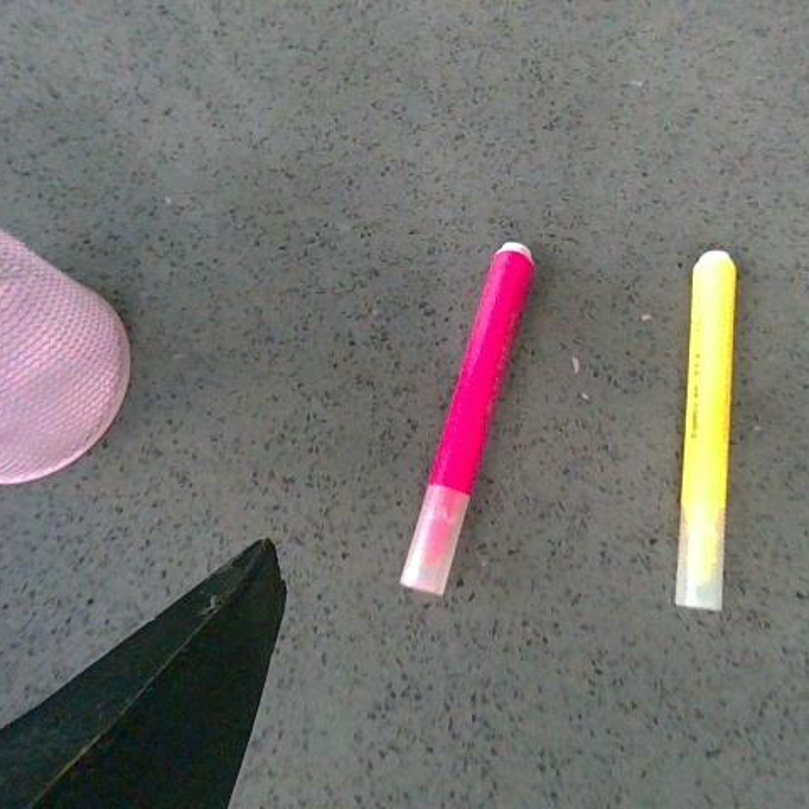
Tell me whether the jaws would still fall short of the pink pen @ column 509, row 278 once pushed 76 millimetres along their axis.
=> yes
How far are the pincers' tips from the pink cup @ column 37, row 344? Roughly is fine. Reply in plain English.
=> Approximately 179 millimetres.
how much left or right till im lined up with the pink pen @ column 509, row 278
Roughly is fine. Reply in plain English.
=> Probably 1 millimetre to the left.
